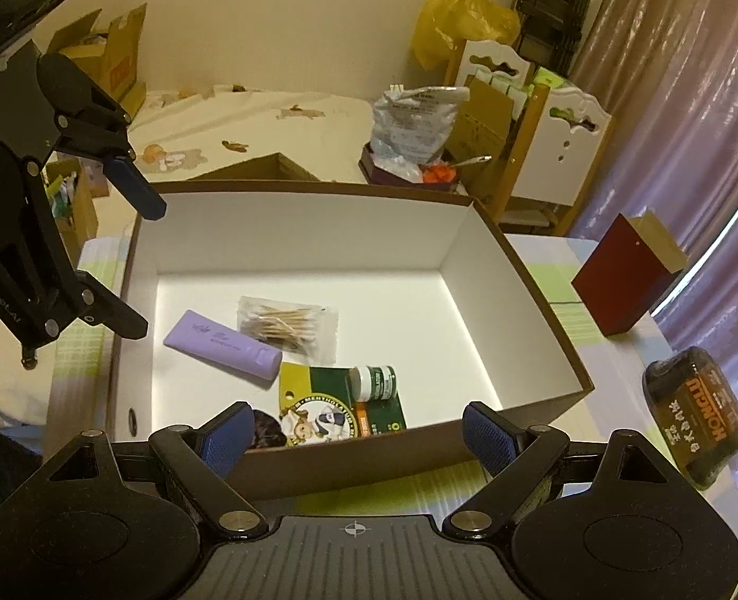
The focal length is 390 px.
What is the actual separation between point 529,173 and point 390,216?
85.6 cm

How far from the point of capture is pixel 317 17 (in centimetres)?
120.1

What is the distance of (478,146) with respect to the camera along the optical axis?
1.126 meters

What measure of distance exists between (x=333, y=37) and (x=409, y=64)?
1.110 ft

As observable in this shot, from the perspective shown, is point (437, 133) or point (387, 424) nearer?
point (387, 424)

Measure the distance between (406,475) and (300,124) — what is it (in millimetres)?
1241

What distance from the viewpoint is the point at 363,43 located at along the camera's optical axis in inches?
52.08

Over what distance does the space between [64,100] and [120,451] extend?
6.90 inches

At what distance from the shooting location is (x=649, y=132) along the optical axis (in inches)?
45.66

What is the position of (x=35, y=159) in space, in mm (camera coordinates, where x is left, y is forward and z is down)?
(140, 114, -61)

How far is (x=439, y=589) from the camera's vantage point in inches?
1.63

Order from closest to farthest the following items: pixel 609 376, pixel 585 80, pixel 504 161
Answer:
pixel 609 376 → pixel 504 161 → pixel 585 80

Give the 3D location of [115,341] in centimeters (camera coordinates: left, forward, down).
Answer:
(14.7, 19.4, 2.3)

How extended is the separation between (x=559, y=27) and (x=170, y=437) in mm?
2066

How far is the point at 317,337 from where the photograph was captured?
1.196ft

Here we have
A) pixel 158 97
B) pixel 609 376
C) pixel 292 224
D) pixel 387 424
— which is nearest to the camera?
pixel 387 424

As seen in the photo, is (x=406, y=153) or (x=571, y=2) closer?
(x=406, y=153)

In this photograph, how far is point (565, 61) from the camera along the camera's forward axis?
1492 millimetres

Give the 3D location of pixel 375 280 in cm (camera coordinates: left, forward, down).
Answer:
(-0.8, 44.9, -2.2)

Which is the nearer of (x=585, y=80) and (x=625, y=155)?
(x=625, y=155)

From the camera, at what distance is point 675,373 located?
40.5 cm

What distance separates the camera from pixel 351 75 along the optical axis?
1.432 m

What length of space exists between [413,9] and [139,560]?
167.8cm
